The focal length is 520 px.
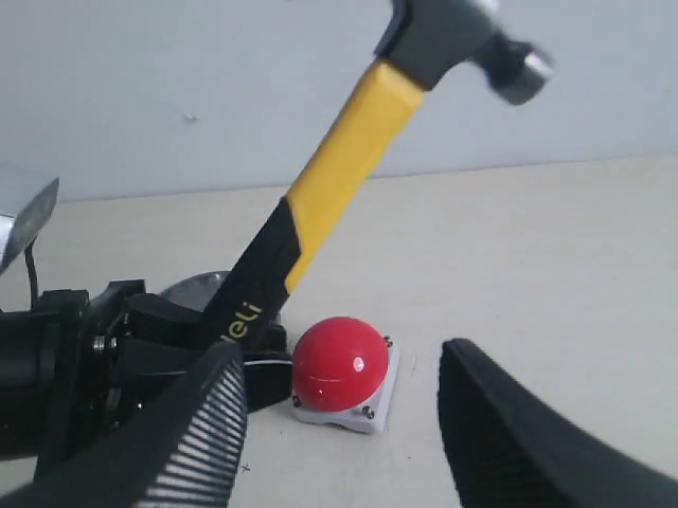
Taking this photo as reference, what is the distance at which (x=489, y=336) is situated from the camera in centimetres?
50.6

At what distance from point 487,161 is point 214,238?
38.5 centimetres

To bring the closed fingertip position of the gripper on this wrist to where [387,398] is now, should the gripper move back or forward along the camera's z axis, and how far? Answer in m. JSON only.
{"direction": "forward", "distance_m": 0.355}

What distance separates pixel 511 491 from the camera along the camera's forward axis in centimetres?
7.8

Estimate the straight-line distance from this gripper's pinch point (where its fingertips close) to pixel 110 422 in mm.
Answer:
149

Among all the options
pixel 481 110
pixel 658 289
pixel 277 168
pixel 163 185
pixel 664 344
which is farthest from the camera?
pixel 163 185

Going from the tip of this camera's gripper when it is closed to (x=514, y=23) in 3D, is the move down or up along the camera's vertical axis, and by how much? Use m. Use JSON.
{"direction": "up", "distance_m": 0.243}

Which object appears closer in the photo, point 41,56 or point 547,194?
point 547,194

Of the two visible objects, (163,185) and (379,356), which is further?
(163,185)

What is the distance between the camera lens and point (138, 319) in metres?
0.26

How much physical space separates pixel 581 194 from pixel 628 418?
0.27 metres

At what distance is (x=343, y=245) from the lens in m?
0.65

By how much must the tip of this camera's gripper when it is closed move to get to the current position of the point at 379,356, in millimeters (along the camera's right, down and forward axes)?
(37, 77, 351)

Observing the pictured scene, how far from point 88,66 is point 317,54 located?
31.3 cm

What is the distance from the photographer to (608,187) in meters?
0.59

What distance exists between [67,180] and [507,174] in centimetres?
70.1

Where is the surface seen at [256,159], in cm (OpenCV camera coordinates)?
(-11.6, -10.7, 75.1)

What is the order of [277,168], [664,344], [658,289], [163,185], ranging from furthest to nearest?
1. [163,185]
2. [277,168]
3. [658,289]
4. [664,344]

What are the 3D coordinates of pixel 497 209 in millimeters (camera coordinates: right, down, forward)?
(190, -29, 621)

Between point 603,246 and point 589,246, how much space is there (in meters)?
0.01

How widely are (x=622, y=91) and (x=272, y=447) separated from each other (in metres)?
0.51

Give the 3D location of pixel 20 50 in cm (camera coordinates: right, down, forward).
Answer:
(-41.4, -24.0, 68.8)

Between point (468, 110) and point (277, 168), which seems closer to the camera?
point (468, 110)

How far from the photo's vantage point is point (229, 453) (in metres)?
0.10

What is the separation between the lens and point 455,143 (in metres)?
0.66

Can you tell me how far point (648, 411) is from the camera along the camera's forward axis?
1.378 feet

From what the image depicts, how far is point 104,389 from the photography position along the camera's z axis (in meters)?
0.22
